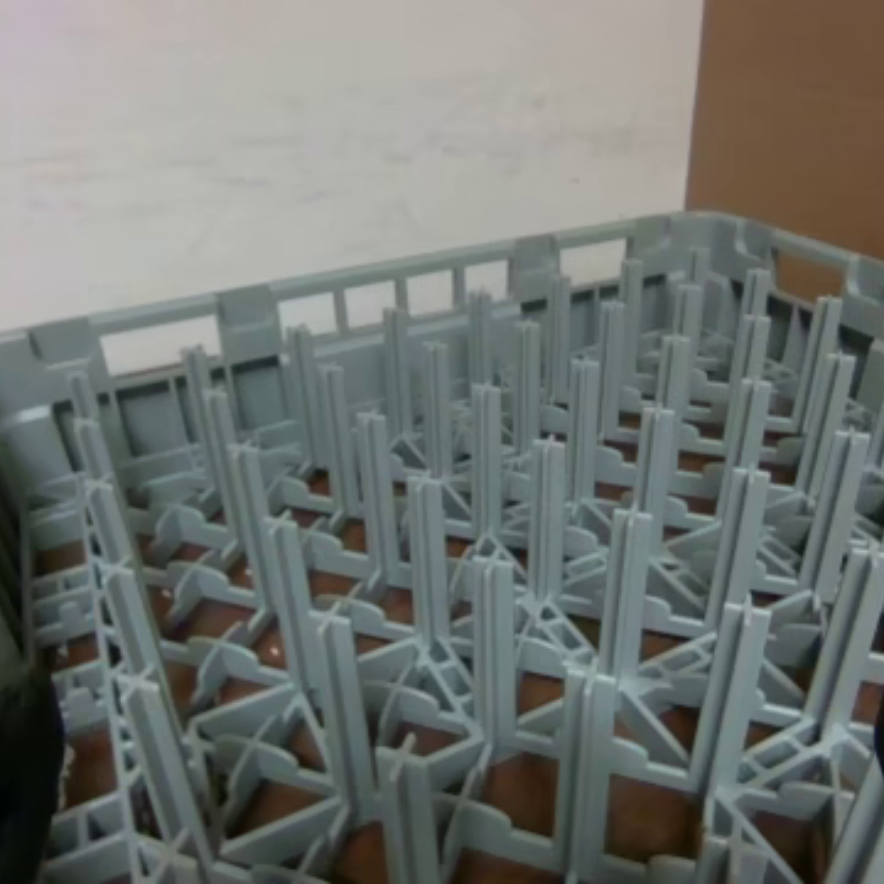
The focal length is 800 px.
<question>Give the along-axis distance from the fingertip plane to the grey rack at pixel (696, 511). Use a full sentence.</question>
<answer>The axial distance from the jaws to the grey rack at pixel (696, 511) is 29.0 cm.</answer>
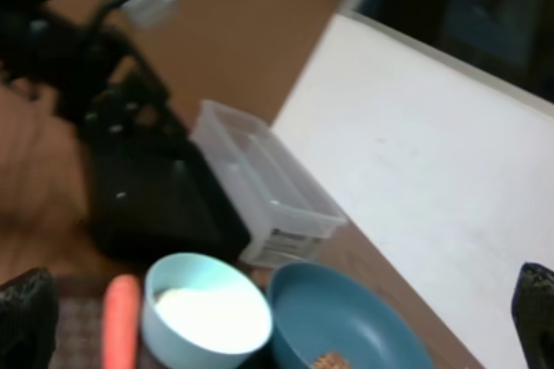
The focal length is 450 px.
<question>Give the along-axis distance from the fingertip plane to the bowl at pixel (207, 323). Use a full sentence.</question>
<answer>The axial distance from the jaws to the bowl at pixel (207, 323) is 23.7 cm.</answer>
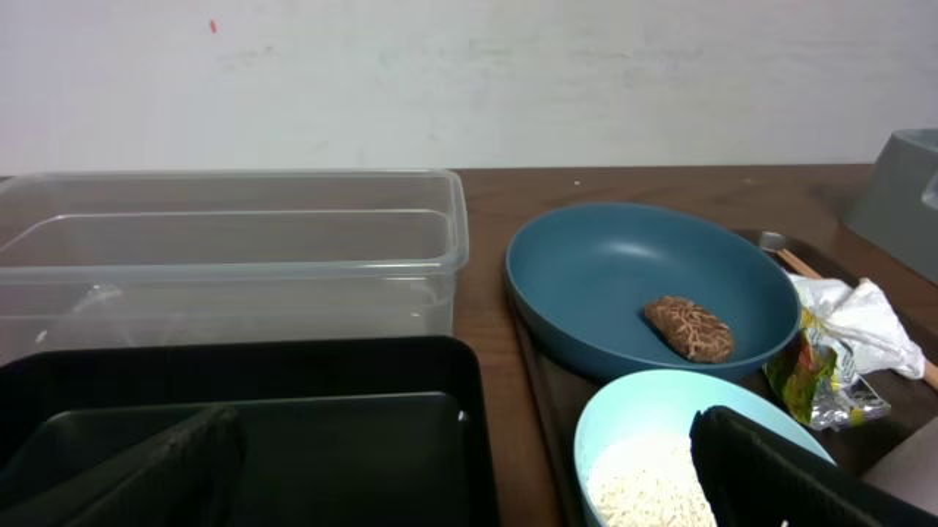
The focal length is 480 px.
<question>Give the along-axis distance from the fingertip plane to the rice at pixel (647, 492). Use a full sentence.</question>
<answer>The axial distance from the jaws to the rice at pixel (647, 492) is 9.1 cm.</answer>
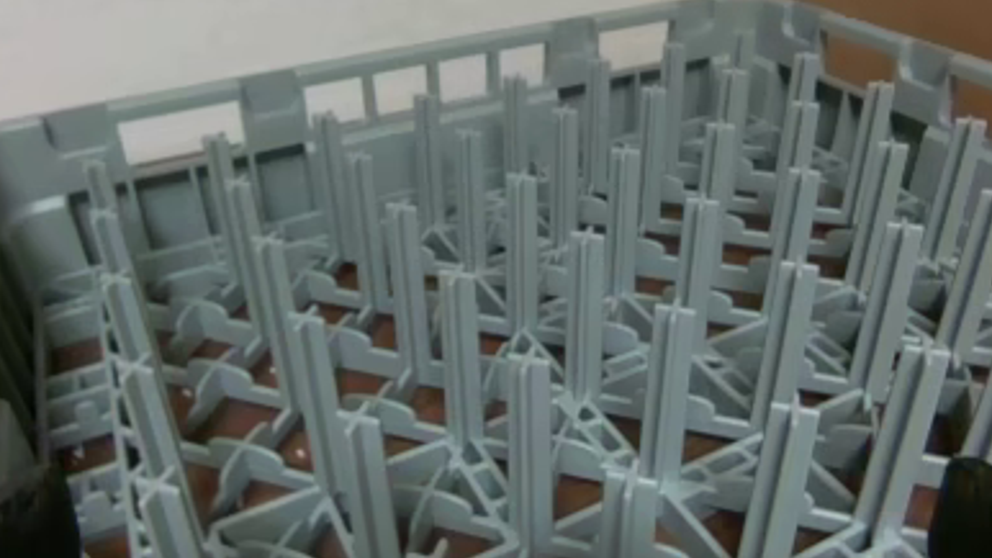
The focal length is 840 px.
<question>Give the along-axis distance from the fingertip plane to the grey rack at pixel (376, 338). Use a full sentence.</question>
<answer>The axial distance from the jaws to the grey rack at pixel (376, 338) is 27.0 cm.</answer>
